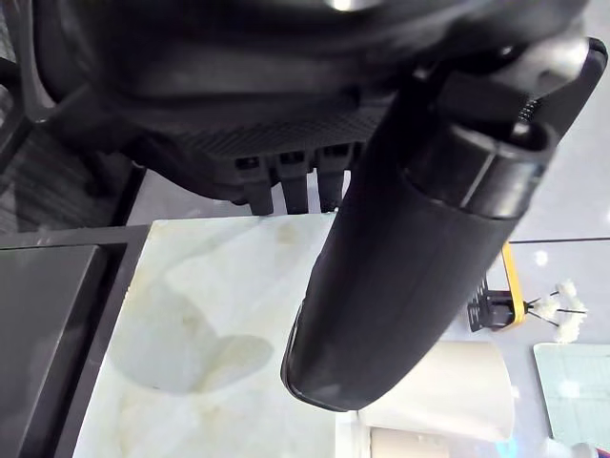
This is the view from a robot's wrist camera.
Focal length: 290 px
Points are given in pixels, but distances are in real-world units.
Pixel 422,19 and pixel 312,345 sit about 6.7 cm from each other.
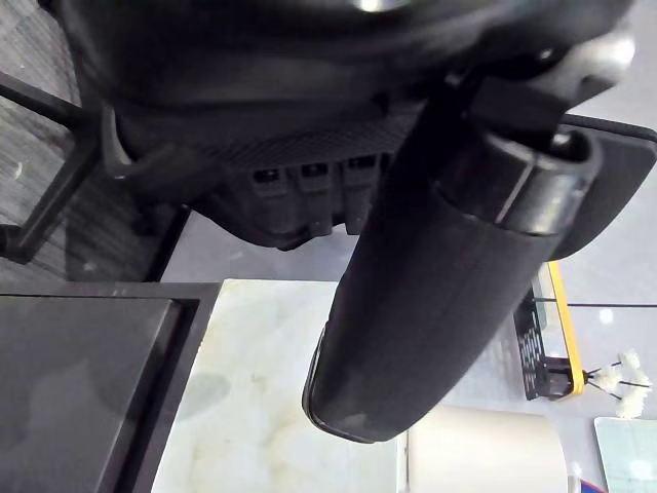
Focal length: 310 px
Pixel 286,196 and pixel 134,157 sit about 39.5 cm from each other.
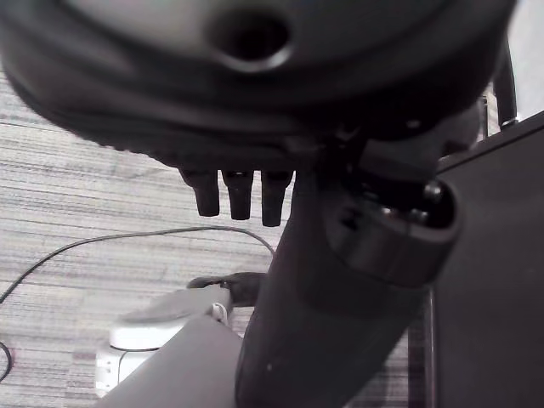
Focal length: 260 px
Pixel 526,80 and pixel 455,266 sit about 72.3 cm from each other.
